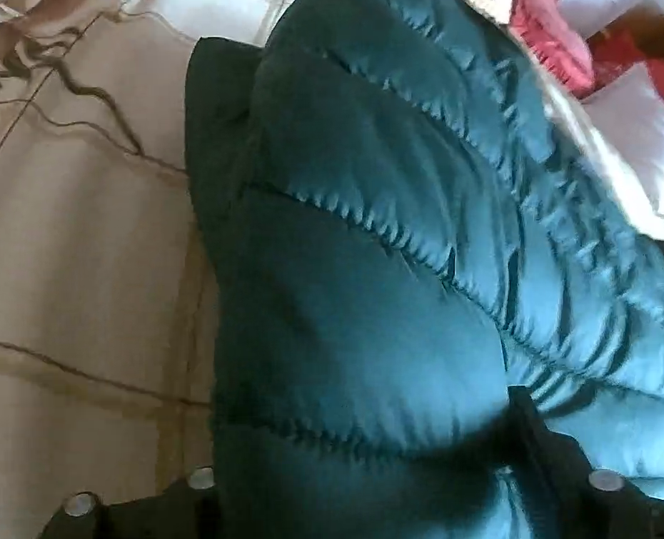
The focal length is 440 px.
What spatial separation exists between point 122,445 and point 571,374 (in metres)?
0.15

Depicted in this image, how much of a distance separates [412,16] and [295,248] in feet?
0.30

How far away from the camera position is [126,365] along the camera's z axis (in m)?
0.14

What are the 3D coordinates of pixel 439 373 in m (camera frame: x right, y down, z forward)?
(0.023, 0.022, 0.090)

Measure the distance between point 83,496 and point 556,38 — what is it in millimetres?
1141

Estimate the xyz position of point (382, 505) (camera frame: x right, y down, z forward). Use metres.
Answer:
(0.008, 0.045, 0.076)

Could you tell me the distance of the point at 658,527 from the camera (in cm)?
5.3

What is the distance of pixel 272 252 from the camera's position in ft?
0.29

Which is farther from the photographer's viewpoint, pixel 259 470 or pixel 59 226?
pixel 59 226

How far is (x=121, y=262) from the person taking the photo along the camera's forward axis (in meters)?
0.15

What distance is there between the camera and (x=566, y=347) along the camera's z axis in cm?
12.7

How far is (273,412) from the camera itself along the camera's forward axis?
7.8 centimetres

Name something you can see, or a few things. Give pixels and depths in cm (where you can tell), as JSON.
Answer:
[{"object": "green jacket", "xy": [408, 268], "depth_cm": 9.5}, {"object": "bed", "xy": [1, 281]}]

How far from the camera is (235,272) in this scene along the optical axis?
0.09m

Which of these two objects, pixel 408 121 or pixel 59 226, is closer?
pixel 408 121

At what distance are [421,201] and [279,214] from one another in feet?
0.11

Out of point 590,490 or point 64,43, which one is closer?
point 590,490

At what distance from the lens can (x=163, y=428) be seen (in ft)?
0.44
